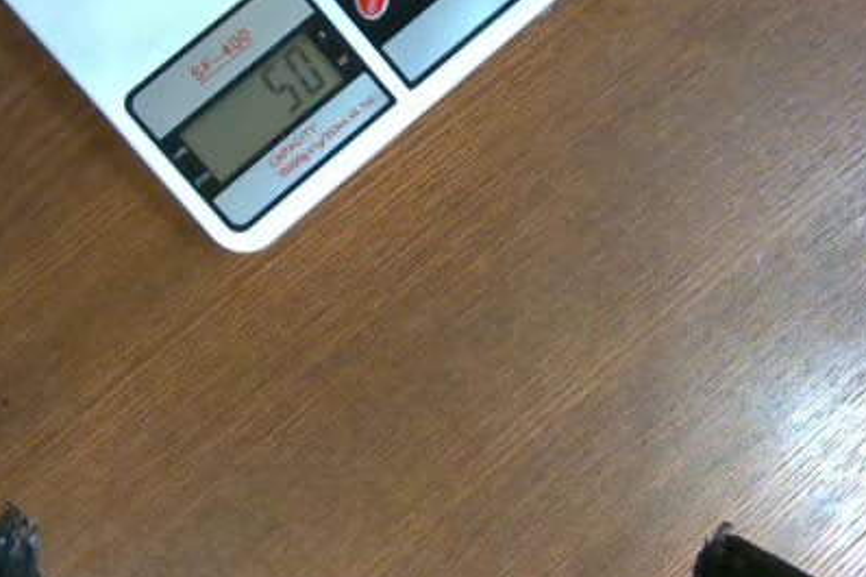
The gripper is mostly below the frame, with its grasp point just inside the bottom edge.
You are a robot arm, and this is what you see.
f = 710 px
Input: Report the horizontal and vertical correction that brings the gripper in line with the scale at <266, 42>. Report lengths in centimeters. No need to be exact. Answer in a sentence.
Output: That's 3 centimeters to the left and 5 centimeters up.
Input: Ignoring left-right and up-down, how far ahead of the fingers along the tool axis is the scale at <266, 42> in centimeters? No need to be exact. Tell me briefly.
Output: Approximately 17 centimeters.
